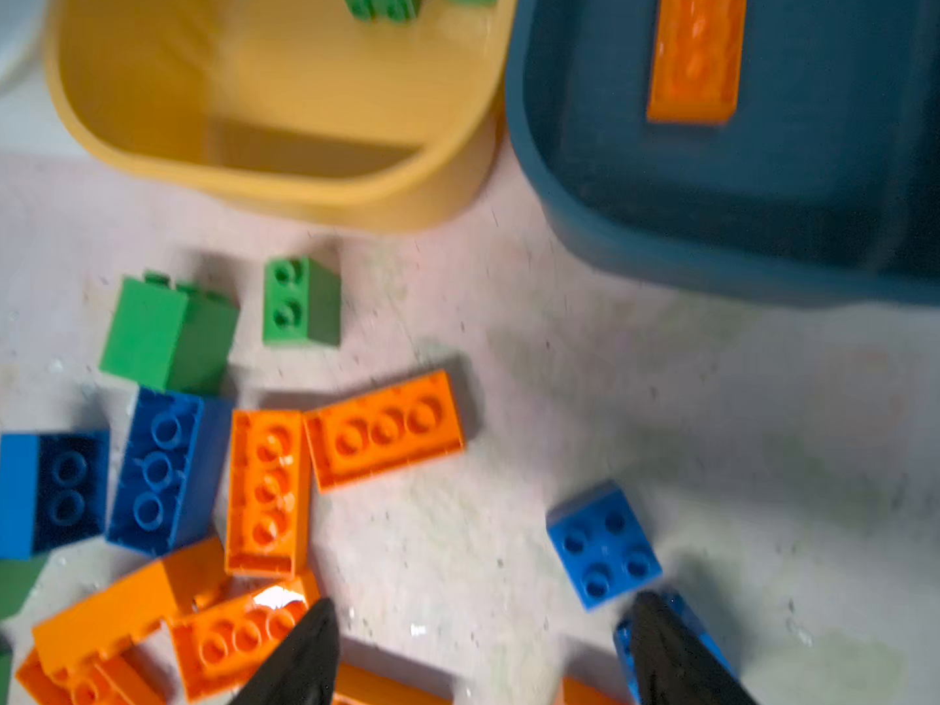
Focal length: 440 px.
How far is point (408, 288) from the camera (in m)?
0.199
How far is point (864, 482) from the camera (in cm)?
16.7
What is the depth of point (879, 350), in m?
0.171
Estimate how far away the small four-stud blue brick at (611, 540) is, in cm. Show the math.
True size ≈ 3.1 cm
Edges: (562, 564), (641, 526)
Apparent size = sqrt((641 - 562)^2 + (564 - 526)^2) = 88 px
Depth = focal length * true size / apparent size = 440 * 3.1 / 88 = 15.5 cm
